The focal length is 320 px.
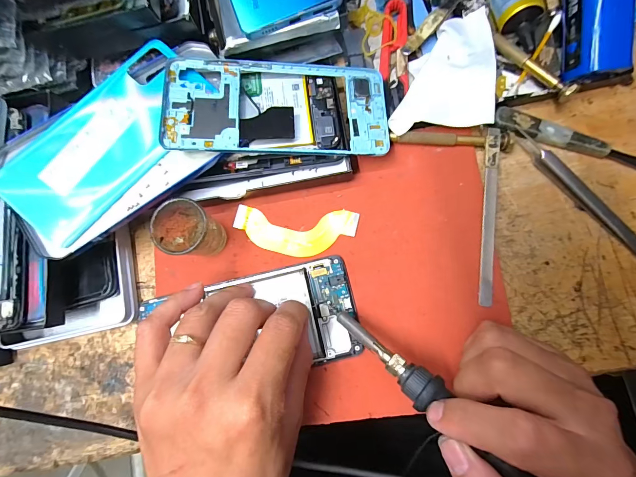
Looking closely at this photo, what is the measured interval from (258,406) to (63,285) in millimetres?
179

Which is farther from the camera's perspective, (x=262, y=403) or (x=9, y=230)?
(x=9, y=230)

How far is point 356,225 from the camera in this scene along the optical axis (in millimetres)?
243

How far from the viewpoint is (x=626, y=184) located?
0.783 ft

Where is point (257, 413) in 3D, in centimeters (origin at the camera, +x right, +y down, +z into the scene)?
(-2.7, 7.9, 14.5)

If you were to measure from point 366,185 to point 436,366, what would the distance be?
0.14 m

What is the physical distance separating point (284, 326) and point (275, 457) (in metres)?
0.06

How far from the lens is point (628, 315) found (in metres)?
0.23

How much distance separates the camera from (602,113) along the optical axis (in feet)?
0.81

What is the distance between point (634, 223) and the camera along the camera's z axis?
0.23 m

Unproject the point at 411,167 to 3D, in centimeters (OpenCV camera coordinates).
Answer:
(7.2, -5.5, 24.9)

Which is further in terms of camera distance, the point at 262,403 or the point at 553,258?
the point at 553,258

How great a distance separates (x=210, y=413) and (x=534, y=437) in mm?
140

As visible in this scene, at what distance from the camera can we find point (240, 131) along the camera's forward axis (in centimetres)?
22.6

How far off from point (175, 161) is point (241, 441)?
18.3cm

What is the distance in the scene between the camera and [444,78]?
24.1 centimetres

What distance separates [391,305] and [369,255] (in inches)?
1.53

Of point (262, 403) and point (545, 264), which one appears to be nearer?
point (262, 403)

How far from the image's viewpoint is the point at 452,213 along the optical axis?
0.788 feet

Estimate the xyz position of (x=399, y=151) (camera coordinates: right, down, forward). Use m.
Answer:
(0.063, -0.068, 0.251)

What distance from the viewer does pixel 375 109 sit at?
24.3 cm
